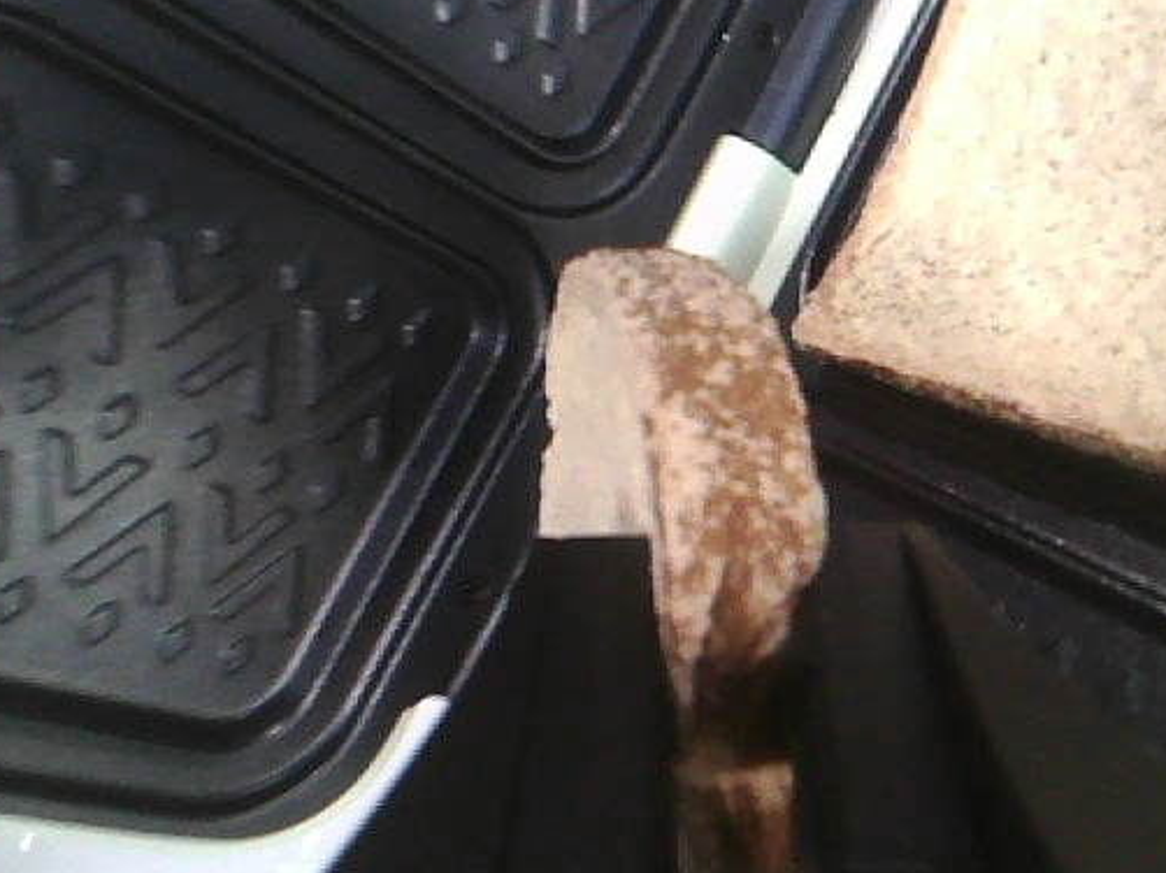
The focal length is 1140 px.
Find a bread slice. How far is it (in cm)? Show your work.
Pixel: (677, 414)
Opposite edges: (684, 254), (684, 827)
Size in the image = 827 − 254 = 573 px
Actual size ≈ 5.9 cm
Depth = focal length × actual size / size in the image = 1140 × 5.9 / 573 = 11.7 cm
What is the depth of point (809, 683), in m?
0.093
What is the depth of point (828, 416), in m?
0.216
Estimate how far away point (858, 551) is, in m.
0.107
